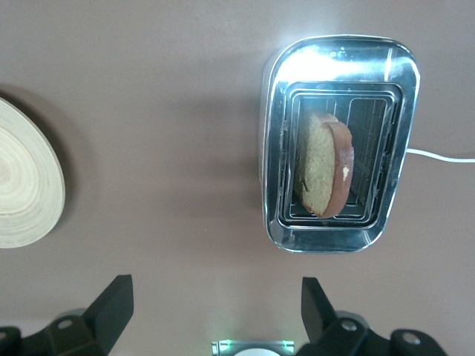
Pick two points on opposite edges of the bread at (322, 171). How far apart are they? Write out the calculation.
Physical size ≈ 10.7 cm
Edges: (319, 217), (328, 114)
Size in the image = √((328 - 319)² + (217 - 114)²) = 103 px
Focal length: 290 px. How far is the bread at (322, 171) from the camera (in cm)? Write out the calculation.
Distance from the camera = focal length · physical size / size in the image = 290 · 10.7 / 103 = 30.1 cm
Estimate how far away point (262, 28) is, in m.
0.431
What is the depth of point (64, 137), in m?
0.506
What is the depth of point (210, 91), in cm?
46.9
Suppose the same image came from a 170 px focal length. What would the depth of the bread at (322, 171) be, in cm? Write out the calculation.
Distance from the camera = focal length · physical size / size in the image = 170 · 10.7 / 103 = 17.7 cm
